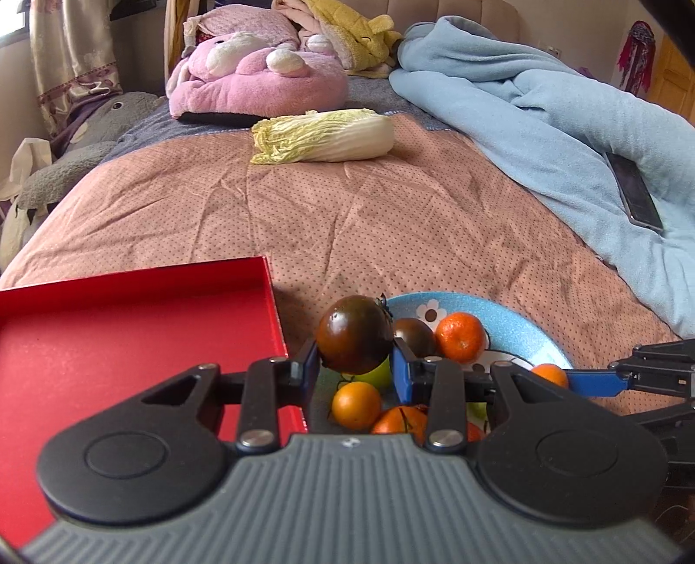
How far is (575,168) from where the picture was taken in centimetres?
38.4

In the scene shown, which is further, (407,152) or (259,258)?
(407,152)

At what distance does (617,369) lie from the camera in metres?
0.14

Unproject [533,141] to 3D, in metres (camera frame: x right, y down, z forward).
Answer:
(0.282, -0.197, 0.419)

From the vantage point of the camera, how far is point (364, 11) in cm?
136.6

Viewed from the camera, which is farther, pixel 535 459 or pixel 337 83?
pixel 337 83

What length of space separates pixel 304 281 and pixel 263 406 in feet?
0.68

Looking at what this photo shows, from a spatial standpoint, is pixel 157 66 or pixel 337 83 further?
pixel 157 66

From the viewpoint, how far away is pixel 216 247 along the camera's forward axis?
0.30m

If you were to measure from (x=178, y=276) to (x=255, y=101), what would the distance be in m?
0.37

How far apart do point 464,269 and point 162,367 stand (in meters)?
0.28

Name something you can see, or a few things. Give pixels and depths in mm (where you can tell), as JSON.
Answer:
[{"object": "napa cabbage", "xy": [324, 137], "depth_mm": 423}, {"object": "blue flowered plate", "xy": [517, 323], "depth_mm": 244}, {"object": "phone", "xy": [634, 191]}, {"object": "blue blanket", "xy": [543, 117]}, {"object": "pink plush toy", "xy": [256, 74], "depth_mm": 480}, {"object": "dark brownish tomato", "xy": [354, 334], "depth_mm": 132}]

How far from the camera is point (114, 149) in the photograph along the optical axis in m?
0.52

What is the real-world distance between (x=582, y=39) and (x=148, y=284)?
3099 mm

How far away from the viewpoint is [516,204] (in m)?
0.44

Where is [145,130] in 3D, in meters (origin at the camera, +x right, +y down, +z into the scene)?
(-0.458, -0.303, 0.559)

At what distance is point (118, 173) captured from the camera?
379 millimetres

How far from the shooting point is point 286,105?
482 mm
